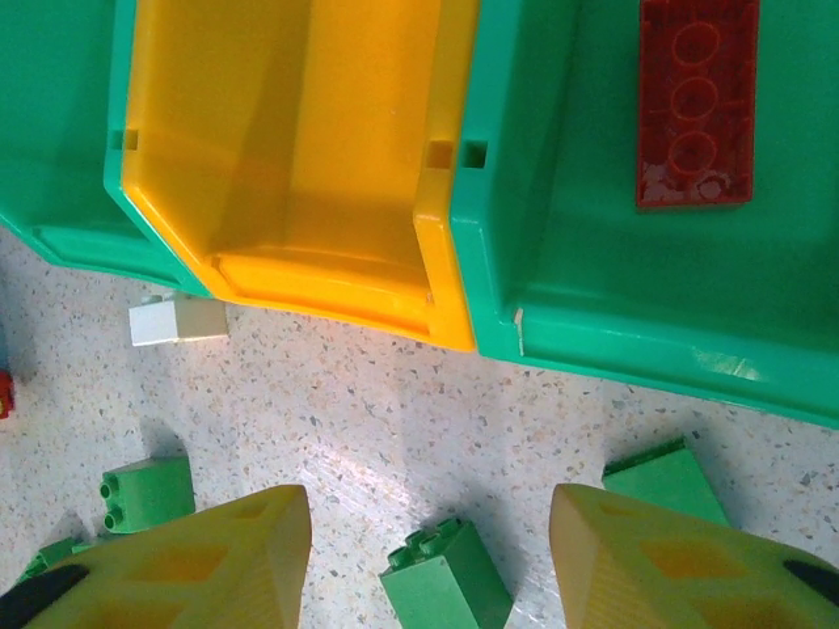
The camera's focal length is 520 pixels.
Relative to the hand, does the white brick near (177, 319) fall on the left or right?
From what I can see, left.

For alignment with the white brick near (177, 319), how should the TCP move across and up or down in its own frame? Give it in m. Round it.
It's 0.11 m left and 0.03 m down in the gripper's frame.

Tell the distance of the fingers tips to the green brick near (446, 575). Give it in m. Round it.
0.11 m from the fingertips.

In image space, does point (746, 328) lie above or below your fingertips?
In the 2D image, point (746, 328) is above the fingertips.

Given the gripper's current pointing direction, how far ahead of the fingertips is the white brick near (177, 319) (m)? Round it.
Approx. 0.14 m.

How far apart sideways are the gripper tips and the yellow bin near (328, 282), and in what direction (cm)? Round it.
4 cm left, roughly.

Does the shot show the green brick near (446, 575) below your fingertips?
Yes.

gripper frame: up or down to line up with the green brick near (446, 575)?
Move down.

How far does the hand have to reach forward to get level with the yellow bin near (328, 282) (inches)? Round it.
4 in forward.

